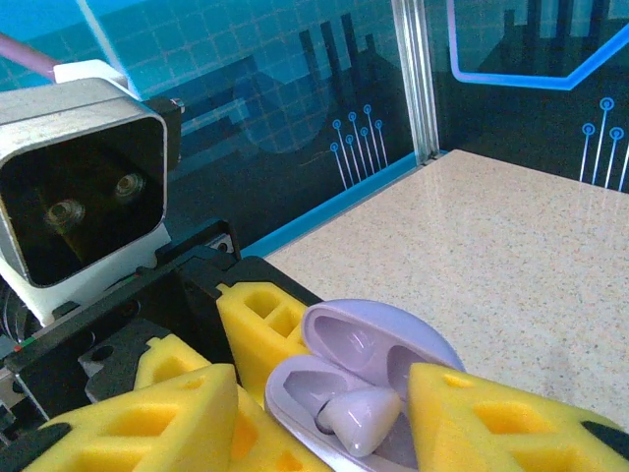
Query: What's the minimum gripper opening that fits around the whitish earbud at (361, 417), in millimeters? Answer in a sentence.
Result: Width-wise, the whitish earbud at (361, 417) comes in at 13 mm.
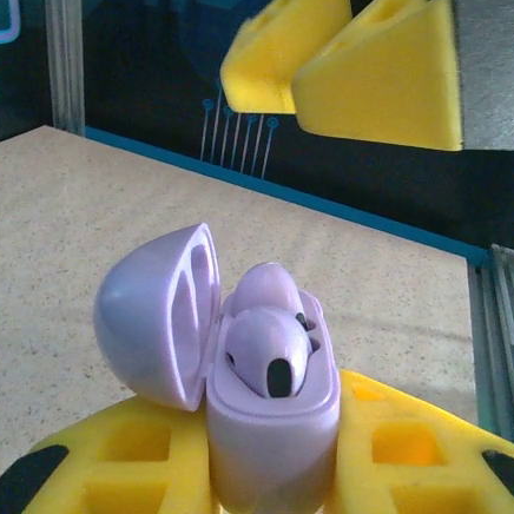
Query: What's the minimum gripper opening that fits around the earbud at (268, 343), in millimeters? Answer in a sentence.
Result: Width-wise, the earbud at (268, 343) comes in at 13 mm.
